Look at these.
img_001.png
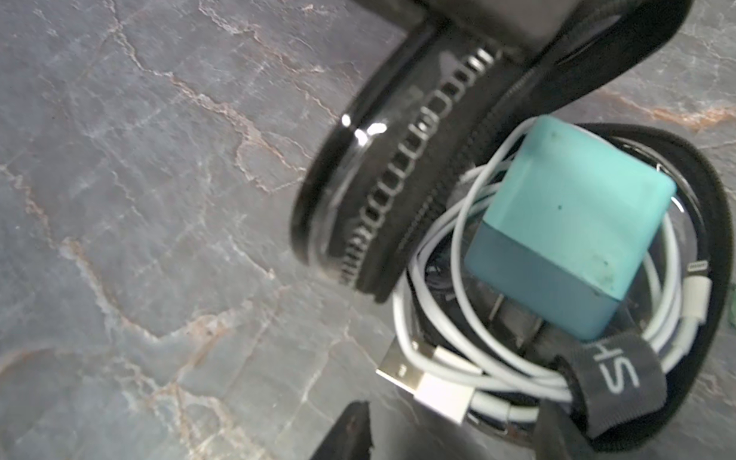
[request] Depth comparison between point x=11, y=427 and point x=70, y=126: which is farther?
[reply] Measured from the camera, the farther of point x=11, y=427 and point x=70, y=126 is point x=70, y=126.
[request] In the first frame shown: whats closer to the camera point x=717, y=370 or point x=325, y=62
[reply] Point x=717, y=370 and point x=325, y=62 differ in depth, and the closer of them is point x=717, y=370.
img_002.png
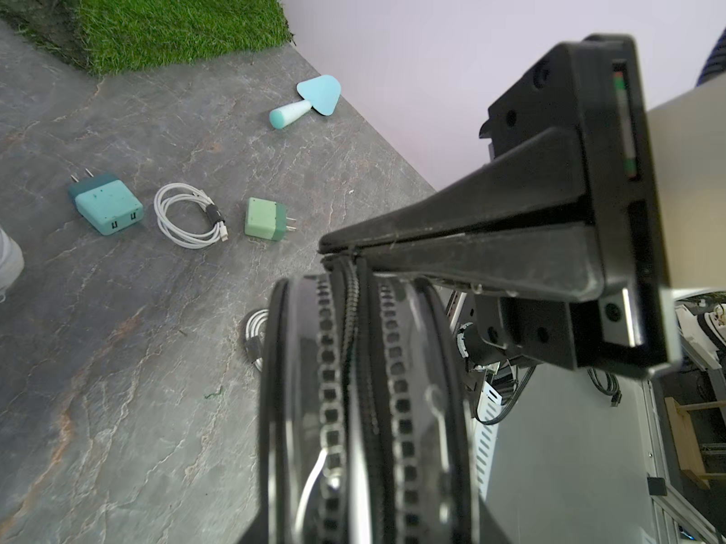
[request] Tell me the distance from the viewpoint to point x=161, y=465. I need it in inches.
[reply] Seen from the camera, point x=161, y=465 lies at a depth of 10.1 inches.
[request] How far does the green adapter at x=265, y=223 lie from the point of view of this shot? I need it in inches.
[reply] The green adapter at x=265, y=223 is at a depth of 14.6 inches.
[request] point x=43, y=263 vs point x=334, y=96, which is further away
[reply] Seen from the camera, of point x=43, y=263 and point x=334, y=96 the further one is point x=334, y=96.
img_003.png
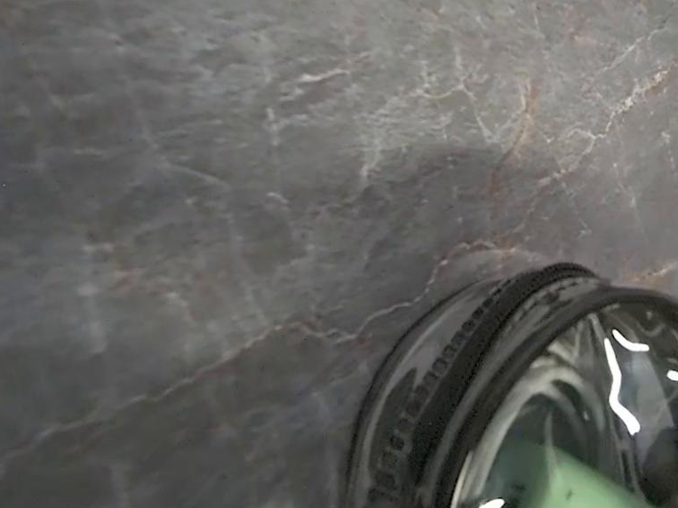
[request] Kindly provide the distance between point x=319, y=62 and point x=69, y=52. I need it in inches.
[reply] A straight line from point x=319, y=62 to point x=69, y=52 would be 1.5 inches long.
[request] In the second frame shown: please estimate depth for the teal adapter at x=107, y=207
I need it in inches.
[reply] The distance between the camera and the teal adapter at x=107, y=207 comes out to 11.5 inches.
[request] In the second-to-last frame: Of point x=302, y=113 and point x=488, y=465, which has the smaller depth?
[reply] Out of point x=302, y=113 and point x=488, y=465, closest to the camera is point x=488, y=465.
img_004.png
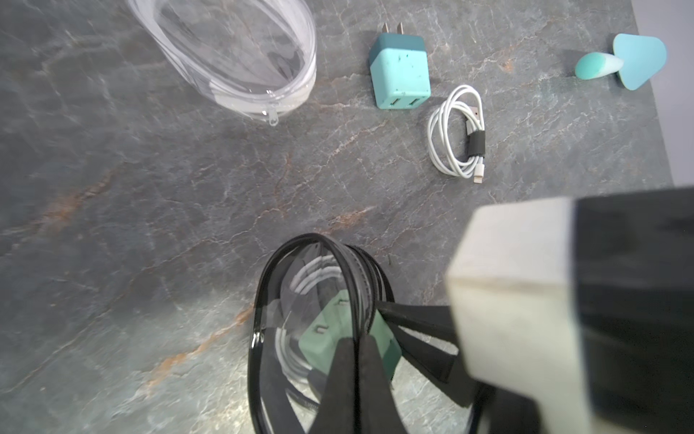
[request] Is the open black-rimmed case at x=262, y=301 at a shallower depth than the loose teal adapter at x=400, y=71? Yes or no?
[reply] Yes.
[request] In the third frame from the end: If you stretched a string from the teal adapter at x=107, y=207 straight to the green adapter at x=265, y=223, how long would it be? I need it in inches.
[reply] The real-world distance between the teal adapter at x=107, y=207 and the green adapter at x=265, y=223 is approximately 5.8 inches.
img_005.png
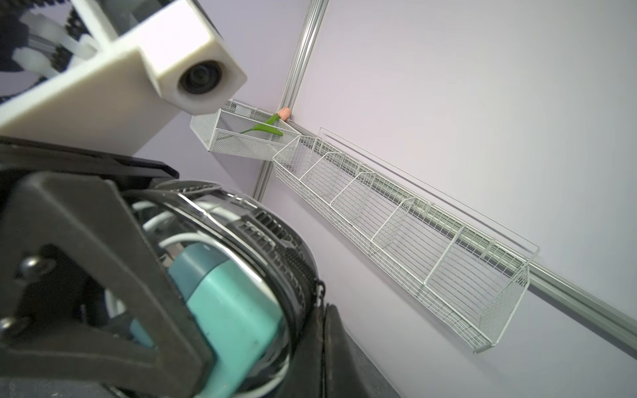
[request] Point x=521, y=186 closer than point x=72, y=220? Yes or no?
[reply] No.
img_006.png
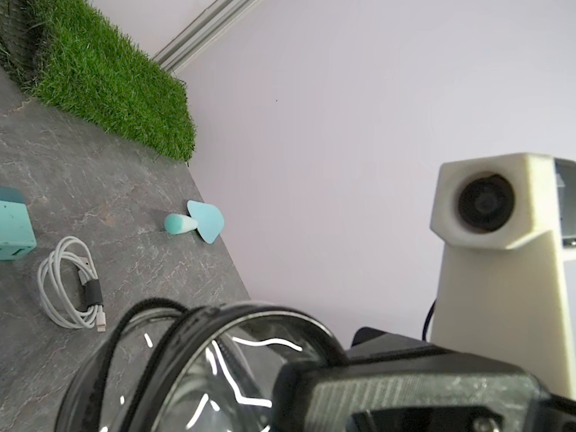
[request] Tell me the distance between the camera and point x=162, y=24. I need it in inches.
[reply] Point x=162, y=24 appears at a camera distance of 27.1 inches.
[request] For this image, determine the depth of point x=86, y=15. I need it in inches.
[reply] The camera sees point x=86, y=15 at a depth of 18.9 inches.
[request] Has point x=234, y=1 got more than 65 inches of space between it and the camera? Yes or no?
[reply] No.
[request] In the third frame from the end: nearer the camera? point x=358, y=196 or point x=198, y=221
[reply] Between point x=358, y=196 and point x=198, y=221, the one closer to the camera is point x=198, y=221.
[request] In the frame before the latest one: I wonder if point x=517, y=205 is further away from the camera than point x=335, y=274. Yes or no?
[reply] No.
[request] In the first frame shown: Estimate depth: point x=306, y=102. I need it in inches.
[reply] The depth at point x=306, y=102 is 7.1 inches.
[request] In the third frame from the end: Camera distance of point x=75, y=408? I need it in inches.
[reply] The distance from the camera to point x=75, y=408 is 5.1 inches.
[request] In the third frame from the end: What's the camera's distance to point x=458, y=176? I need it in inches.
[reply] In camera coordinates, point x=458, y=176 has a depth of 9.0 inches.
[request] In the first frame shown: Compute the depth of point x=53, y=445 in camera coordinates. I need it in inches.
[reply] The distance between the camera and point x=53, y=445 comes out to 5.5 inches.
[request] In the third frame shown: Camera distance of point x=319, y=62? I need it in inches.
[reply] The depth of point x=319, y=62 is 4.6 inches.
